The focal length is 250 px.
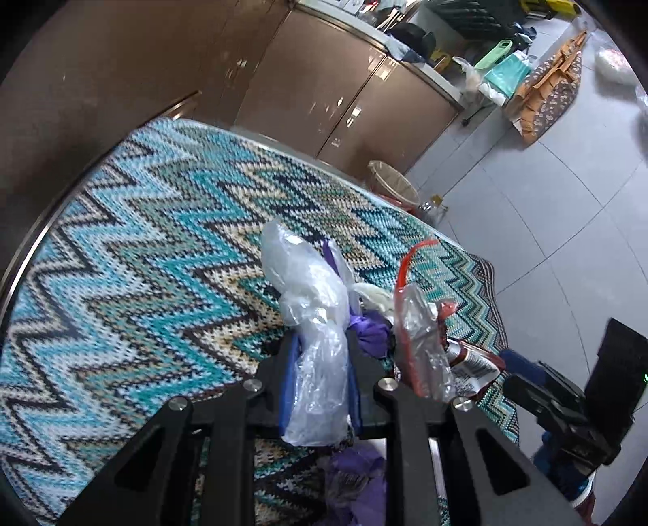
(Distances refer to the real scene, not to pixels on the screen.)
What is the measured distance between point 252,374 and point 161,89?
0.430 metres

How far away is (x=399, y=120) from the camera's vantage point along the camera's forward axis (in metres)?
0.979

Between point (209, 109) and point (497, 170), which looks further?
point (497, 170)

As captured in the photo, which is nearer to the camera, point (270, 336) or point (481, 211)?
point (270, 336)

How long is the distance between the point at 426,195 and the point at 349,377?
122.0 cm

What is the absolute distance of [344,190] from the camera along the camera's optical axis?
30.1 cm

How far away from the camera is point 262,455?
0.113m

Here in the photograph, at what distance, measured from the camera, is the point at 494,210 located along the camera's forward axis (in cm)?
80.8

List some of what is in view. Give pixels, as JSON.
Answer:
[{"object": "red strip", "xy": [403, 274]}, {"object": "clear plastic bag", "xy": [314, 324]}]

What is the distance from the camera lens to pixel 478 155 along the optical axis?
2.945ft

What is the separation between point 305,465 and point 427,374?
9.4 cm

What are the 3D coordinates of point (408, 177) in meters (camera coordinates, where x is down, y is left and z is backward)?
(-0.506, -0.470, -1.201)

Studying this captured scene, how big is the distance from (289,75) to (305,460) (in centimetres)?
120.3

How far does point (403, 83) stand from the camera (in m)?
0.818

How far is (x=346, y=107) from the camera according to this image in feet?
3.104

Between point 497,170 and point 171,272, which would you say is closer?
point 171,272

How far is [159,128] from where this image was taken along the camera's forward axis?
20.0 cm

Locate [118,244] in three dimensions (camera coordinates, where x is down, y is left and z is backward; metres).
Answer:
(-0.019, 0.142, -0.131)
